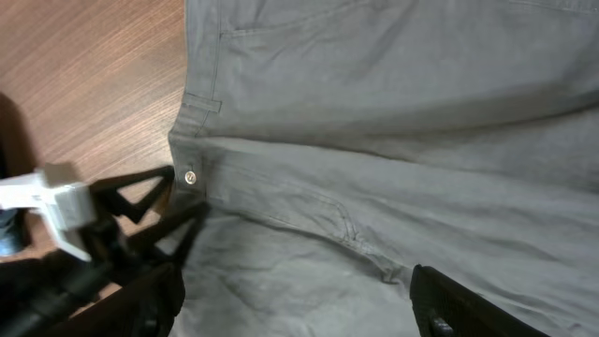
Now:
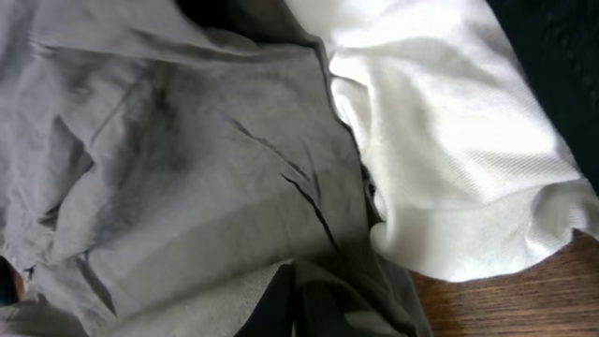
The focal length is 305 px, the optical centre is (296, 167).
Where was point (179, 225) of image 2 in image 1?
[325, 174]
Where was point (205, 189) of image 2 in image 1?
[360, 155]
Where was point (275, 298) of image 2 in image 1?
on the gripper
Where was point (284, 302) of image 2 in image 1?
on the gripper
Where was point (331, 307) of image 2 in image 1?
on the gripper
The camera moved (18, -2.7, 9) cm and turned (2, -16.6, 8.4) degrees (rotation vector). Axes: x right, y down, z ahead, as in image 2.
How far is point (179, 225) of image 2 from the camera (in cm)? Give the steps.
Same point in image 1: (325, 174)
Lens distortion: small
Corrected for the turn = (325, 174) rotated by (-2, 16.6, -8.4) degrees = (421, 174)
Parallax in x = 421 - 179 = 242 px
Pixels from centre = 421 - 296 = 125 px
Depth = (focal length * move right - pixels from centre * move ahead) / parallax = (305 * 18 - 125 * 9) / 242 = (5490 - 1125) / 242 = 4365 / 242 = 18.0 cm
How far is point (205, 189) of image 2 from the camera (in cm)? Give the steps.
Same point in image 1: (360, 155)
Lens distortion: small
Corrected for the turn = (360, 155) rotated by (-2, 16.6, -8.4) degrees = (459, 148)
Parallax in x = 459 - 205 = 254 px
Pixels from centre = 459 - 296 = 163 px
Depth = (focal length * move right - pixels from centre * move ahead) / parallax = (305 * 18 - 163 * 9) / 254 = (5490 - 1467) / 254 = 4023 / 254 = 15.8 cm
